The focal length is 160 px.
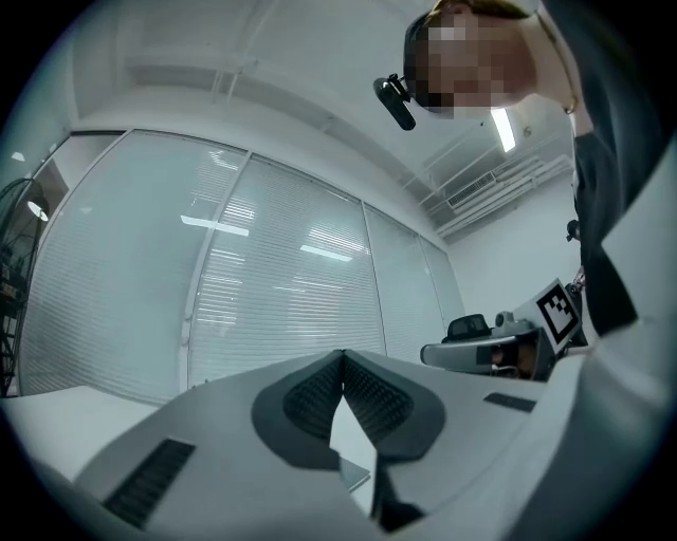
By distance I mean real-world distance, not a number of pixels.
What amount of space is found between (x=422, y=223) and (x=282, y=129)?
2.373m

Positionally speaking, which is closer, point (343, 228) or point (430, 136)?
point (343, 228)

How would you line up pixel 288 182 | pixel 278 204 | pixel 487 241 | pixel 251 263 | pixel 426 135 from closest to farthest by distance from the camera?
pixel 251 263 < pixel 278 204 < pixel 288 182 < pixel 426 135 < pixel 487 241

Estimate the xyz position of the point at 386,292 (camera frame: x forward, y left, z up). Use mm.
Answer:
(1218, -368, -172)

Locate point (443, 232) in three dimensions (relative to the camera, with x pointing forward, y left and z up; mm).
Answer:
(2696, -1987, 717)

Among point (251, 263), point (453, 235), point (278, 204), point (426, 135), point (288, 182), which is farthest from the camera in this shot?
point (453, 235)

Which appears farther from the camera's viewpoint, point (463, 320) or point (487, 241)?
point (487, 241)

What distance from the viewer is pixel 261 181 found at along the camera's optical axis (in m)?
0.976

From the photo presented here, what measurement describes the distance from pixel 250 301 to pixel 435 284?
197.3cm

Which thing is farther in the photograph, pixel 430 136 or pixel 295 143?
pixel 430 136

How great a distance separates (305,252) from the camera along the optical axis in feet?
3.139

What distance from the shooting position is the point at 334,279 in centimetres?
99.8

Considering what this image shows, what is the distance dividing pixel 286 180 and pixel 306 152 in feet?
1.813

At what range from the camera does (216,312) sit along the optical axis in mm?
574

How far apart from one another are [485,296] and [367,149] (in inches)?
117.14

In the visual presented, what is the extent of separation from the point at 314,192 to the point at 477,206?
8.726ft

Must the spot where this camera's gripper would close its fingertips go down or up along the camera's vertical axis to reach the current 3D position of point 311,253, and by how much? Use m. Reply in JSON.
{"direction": "up", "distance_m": 0.161}

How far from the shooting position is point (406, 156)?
2046 mm

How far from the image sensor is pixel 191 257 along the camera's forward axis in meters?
0.577

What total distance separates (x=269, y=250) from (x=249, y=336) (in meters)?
0.451

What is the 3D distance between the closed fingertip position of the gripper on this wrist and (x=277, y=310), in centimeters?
71.1

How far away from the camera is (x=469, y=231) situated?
2499 millimetres

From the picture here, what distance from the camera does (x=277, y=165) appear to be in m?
1.098

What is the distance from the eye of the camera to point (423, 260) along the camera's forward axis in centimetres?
187.6

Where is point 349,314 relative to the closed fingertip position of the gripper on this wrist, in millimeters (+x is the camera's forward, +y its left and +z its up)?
(845, -52, -217)

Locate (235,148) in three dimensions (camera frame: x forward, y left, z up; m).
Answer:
(0.906, 0.793, 0.930)

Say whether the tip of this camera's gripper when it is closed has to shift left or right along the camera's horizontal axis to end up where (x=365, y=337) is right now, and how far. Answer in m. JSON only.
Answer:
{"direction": "right", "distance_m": 0.153}
